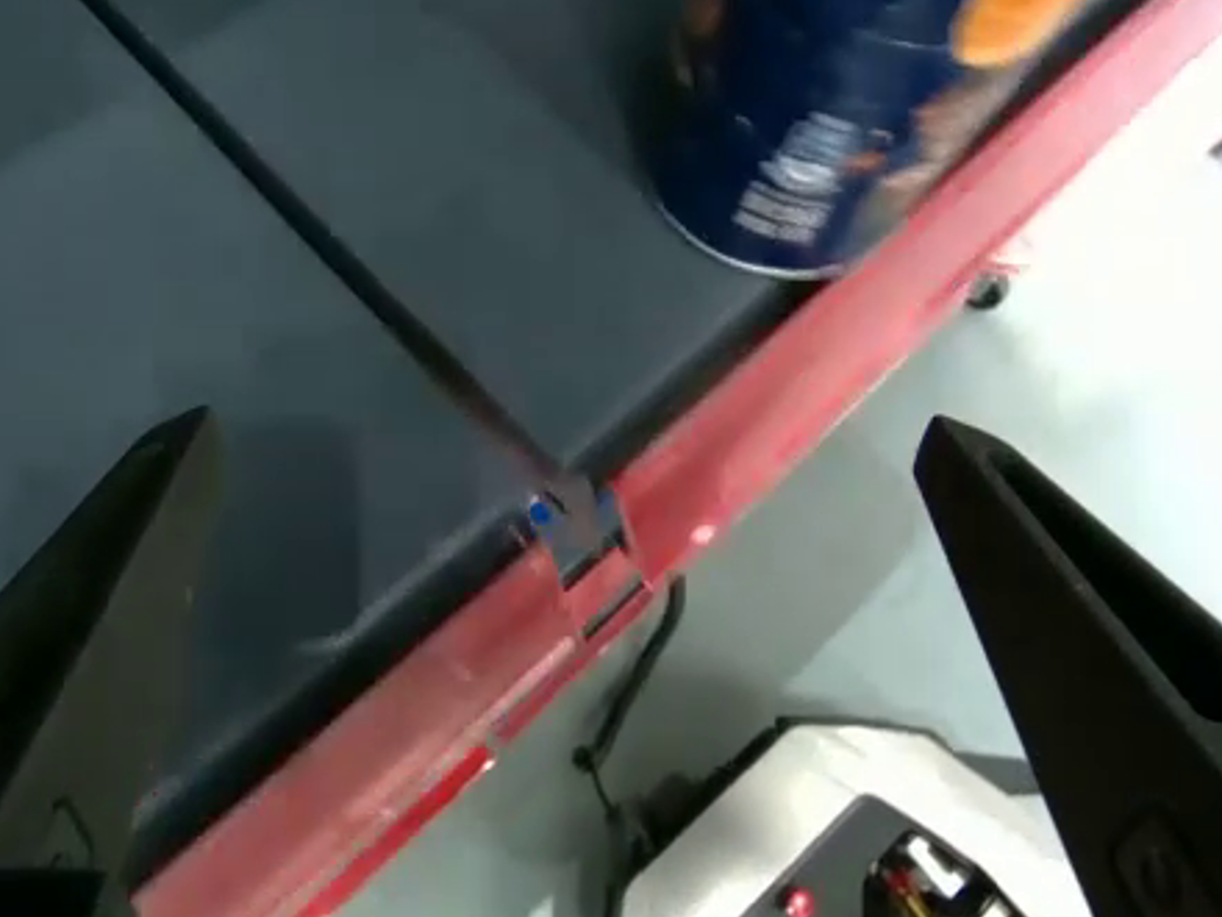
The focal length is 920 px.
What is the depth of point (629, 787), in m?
1.100
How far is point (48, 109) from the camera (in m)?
0.224
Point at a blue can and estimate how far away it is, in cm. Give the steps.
Position in the image: (831, 109)
Edges: (676, 123), (981, 123)
Apparent size = 981 − 676 = 305 px
Real size ≈ 5.9 cm
Distance from the camera = focal length × real size / apparent size = 920 × 5.9 / 305 = 17.8 cm
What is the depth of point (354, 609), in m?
0.187
